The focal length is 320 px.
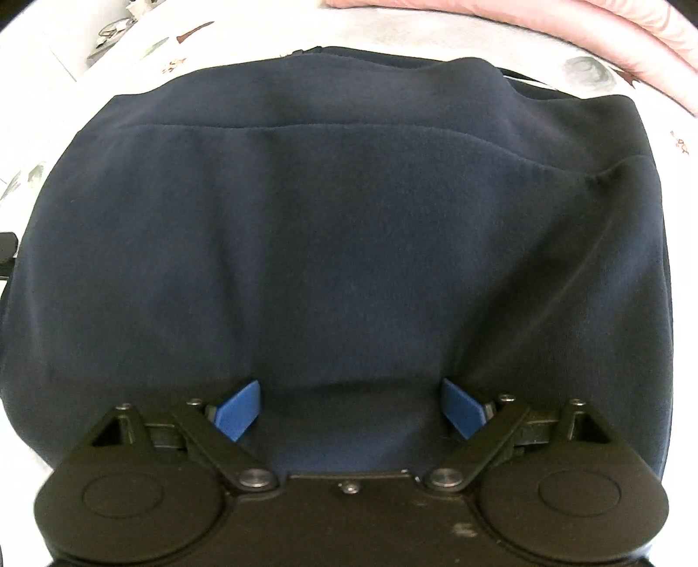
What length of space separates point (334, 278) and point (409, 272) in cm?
2.8

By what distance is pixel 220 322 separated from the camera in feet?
0.395

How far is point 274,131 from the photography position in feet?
0.435

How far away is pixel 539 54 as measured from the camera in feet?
0.712

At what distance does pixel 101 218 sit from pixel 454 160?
0.177 metres

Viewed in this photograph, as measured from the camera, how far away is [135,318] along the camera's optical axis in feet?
0.390

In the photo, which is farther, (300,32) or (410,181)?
(300,32)

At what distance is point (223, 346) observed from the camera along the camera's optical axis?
0.389ft

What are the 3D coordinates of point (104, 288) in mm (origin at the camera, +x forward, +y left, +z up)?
(123, 120, 7)

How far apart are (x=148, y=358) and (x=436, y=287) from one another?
0.397 ft

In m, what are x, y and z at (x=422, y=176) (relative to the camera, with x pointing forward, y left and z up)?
(0.121, -0.028, 0.050)

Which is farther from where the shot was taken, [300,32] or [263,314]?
[300,32]

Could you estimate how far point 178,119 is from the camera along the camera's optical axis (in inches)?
5.55

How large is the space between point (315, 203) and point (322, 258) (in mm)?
23

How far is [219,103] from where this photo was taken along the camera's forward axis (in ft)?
0.468

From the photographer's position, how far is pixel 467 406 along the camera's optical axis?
9.2 centimetres

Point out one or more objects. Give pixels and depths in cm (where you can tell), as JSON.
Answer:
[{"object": "pink quilt", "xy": [545, 22]}, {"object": "navy garment", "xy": [349, 217], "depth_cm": 12.3}]

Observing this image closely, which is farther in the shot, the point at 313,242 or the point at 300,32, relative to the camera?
the point at 300,32
